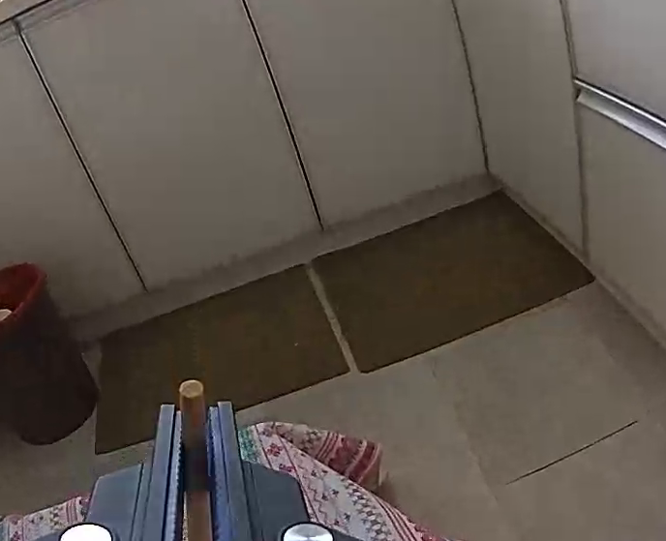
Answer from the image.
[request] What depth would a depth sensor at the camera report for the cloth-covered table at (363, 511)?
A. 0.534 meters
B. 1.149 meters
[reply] A
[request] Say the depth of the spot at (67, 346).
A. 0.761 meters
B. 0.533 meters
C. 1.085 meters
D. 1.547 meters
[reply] C
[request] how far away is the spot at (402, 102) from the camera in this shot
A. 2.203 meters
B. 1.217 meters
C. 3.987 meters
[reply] B
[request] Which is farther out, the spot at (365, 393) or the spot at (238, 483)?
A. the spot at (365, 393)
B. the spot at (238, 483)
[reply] A
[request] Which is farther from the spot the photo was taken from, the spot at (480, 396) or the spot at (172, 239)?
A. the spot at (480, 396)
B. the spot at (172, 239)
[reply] B
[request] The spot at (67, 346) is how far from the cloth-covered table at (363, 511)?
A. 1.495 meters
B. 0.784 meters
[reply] B
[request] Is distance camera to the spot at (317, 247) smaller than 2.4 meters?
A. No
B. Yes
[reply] B
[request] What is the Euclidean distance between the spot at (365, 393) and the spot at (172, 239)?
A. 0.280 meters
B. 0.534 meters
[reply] B
